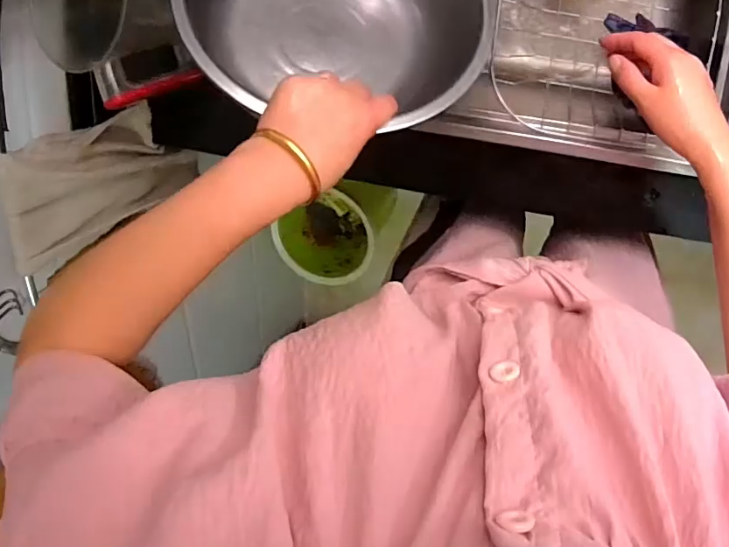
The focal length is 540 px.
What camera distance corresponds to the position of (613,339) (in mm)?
274

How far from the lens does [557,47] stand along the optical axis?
24.39 inches

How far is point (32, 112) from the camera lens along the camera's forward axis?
0.607m

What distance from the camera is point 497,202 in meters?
0.726

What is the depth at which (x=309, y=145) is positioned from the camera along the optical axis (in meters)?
0.366

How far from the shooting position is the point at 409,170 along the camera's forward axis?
757 millimetres
